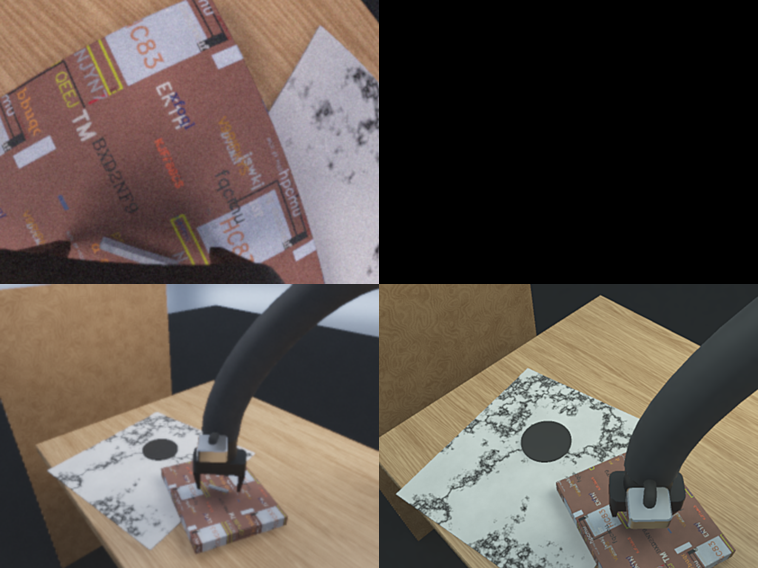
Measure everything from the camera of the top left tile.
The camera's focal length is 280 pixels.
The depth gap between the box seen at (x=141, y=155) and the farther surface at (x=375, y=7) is 873 millimeters.
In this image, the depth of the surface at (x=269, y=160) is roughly 135 millimeters.
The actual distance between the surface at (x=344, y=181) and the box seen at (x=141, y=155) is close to 130 millimeters.
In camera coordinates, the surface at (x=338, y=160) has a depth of 164 millimeters.
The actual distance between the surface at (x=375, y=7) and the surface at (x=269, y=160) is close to 1339 millimeters.
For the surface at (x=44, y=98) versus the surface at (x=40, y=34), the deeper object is the surface at (x=40, y=34).
